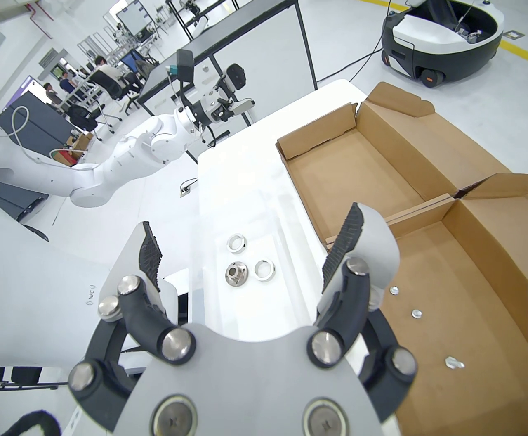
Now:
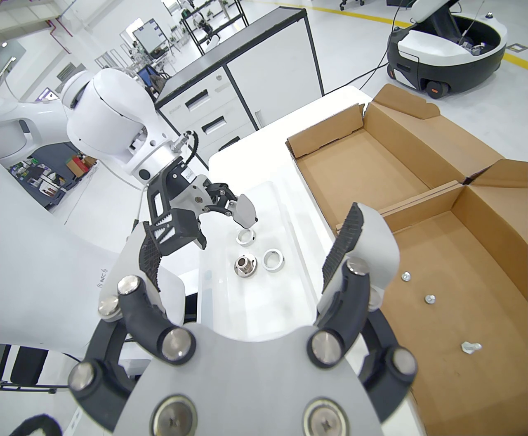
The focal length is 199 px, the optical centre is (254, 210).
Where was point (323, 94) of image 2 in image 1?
[315, 84]
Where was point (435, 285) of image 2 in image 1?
[423, 299]
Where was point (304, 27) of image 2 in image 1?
[295, 14]
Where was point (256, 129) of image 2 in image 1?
[248, 124]
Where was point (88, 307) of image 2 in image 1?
[77, 325]
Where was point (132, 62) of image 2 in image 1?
[116, 45]
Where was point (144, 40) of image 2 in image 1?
[129, 22]
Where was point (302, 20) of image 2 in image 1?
[292, 6]
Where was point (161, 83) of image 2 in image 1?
[147, 68]
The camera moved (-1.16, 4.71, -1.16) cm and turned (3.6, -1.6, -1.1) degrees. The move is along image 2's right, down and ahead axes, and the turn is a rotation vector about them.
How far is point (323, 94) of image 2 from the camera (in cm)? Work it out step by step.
In image 1: (315, 84)
Lens distortion: small
With the camera's turn undone = (315, 84) rotated by (-3.6, 1.6, 1.1) degrees = (321, 101)
Parallax in y = 101 - 94 = 7 px, too small to triangulate
Depth by eye: about 97.7 cm
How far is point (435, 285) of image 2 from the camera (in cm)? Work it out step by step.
In image 1: (423, 299)
Lens distortion: too large to triangulate
Depth by eye: about 28.4 cm
